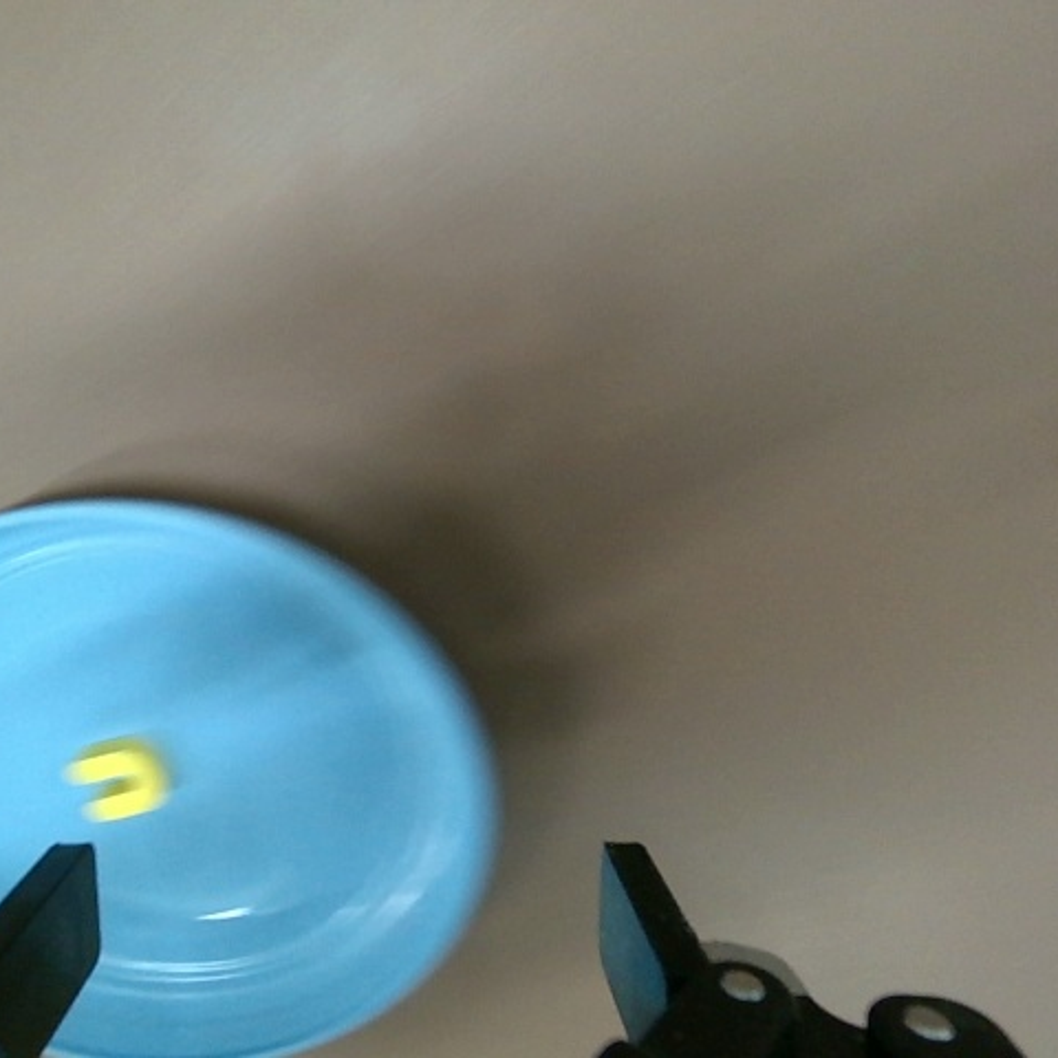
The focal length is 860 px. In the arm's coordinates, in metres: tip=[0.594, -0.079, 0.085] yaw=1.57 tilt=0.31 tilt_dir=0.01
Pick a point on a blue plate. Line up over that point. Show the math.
Blue plate: pixel (333, 662)
Where the gripper would land: (365, 655)
Error right in the picture ~ -0.009 m
Error up in the picture ~ -0.005 m
Picture right, in the arm's axes = (cos(yaw), sin(yaw)) = (cos(1.57), sin(1.57)) = (0.001, 1.000)
Picture up, in the arm's axes = (-sin(yaw), cos(yaw)) = (-1.000, 0.001)
Move = error right * picture right + error up * picture up = -0.009 * (0.001, 1.000) + (-0.005) * (-1.000, 0.001) = (0.005, -0.009) m
New position = tip + move = (0.594, -0.079) + (0.005, -0.009) = (0.599, -0.088) m
Distance to move = sqrt(0.005**2 + (-0.009)**2) = 0.010 m
Lined up to begin with (within 0.02 m)? 0.010 < 0.02, so yes
